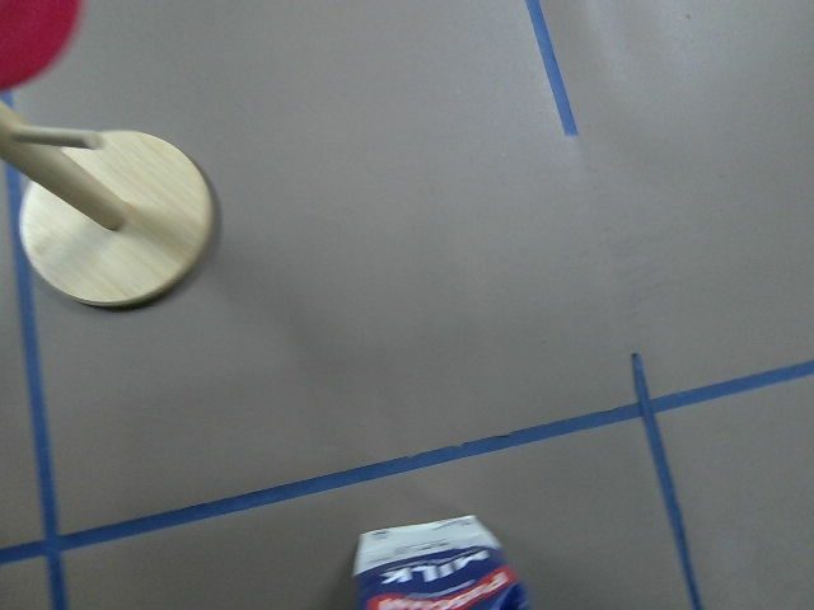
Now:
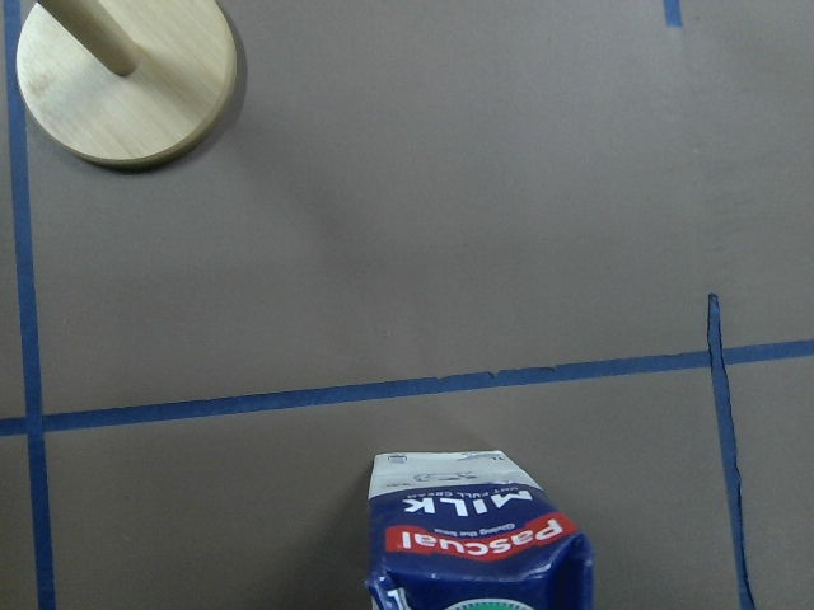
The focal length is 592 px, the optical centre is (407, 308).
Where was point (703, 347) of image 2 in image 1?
[634, 400]
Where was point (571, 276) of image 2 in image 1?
[513, 354]
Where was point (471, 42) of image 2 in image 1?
[405, 170]
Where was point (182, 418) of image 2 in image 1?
[188, 522]
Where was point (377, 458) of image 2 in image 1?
[362, 537]
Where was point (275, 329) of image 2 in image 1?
[263, 431]
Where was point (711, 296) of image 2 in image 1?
[634, 356]
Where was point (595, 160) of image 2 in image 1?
[520, 255]
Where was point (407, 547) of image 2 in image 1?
[390, 605]
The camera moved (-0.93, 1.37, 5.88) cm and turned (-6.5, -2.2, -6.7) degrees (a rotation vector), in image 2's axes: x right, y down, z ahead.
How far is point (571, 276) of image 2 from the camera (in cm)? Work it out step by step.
In image 1: (513, 354)
Lens distortion: small
With the camera's turn undone = (513, 354) rotated by (6.5, 2.2, 6.7) degrees = (534, 300)
Parallax in x = 534 - 571 = -37 px
Pixels from centre = 534 - 407 = 127 px
Depth = (focal length * move right - pixels from centre * move ahead) / parallax = (592 * (-0.93) - 127 * 5.88) / (-37) = (-550.56 - 746.76) / (-37) = -1297.32 / (-37) = 35.1 cm
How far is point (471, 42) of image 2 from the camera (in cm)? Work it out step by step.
In image 1: (405, 170)
Lens distortion: small
With the camera's turn undone = (405, 170) rotated by (6.5, 2.2, 6.7) degrees = (449, 99)
Parallax in y = 99 - 42 = 57 px
Pixels from centre = 99 - 308 = -209 px
Depth = (focal length * move down - pixels from centre * move ahead) / parallax = (592 * 1.37 - (-209) * 5.88) / 57 = (811.04 - (-1228.92)) / 57 = 2039.96 / 57 = 35.8 cm
